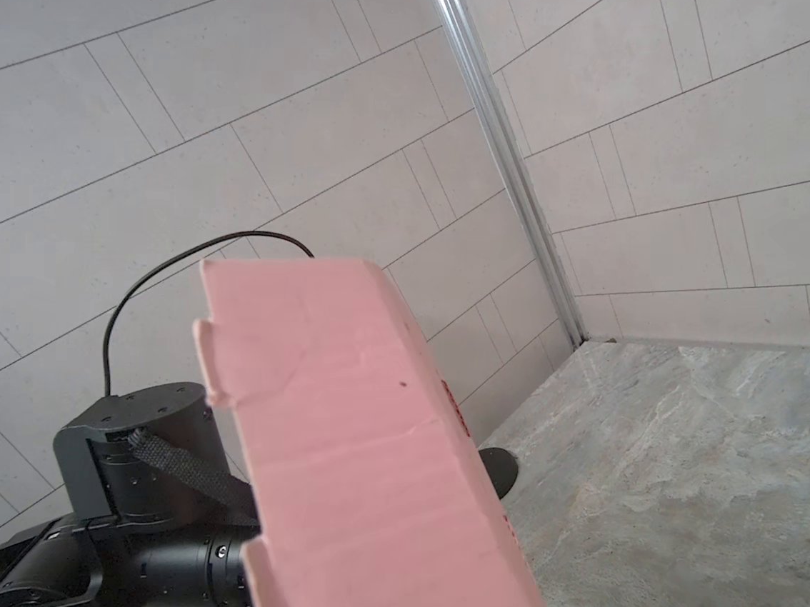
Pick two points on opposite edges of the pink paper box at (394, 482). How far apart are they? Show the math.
Real span ~ 4.5 cm
Edges: (247, 547), (475, 448)
Apparent span = sqrt((475 - 247)**2 + (547 - 448)**2) = 249 px
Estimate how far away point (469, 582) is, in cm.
8.3
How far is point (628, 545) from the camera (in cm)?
50.3
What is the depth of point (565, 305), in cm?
94.0
